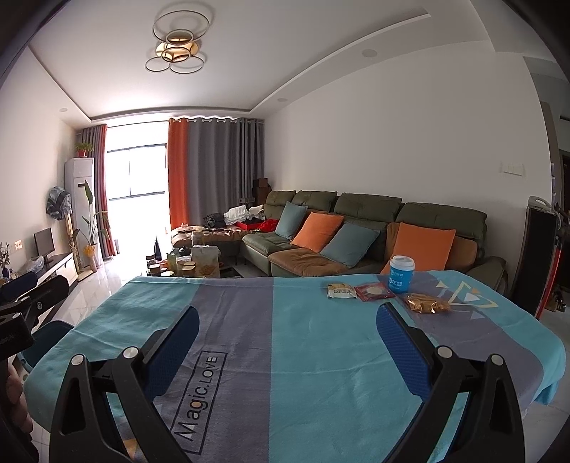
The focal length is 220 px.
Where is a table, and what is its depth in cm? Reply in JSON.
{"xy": [285, 356], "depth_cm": 27.0}
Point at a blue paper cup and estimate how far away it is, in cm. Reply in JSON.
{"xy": [401, 273], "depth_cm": 42.2}
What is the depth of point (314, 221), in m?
2.096
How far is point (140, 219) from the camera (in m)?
3.325
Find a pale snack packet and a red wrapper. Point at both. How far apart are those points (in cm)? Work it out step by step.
Pale snack packet: pixel (341, 290), depth ≈ 45.3 cm
Red wrapper: pixel (374, 291), depth ≈ 44.3 cm
Offset in the image plane ≈ 7.4 cm
Depth offset = 45.3 - 44.3 = 1.0 cm
Total distance = √(offset in the image plane² + depth offset²) = √(7.4² + 1.0²) = 7.5 cm
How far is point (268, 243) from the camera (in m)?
2.157
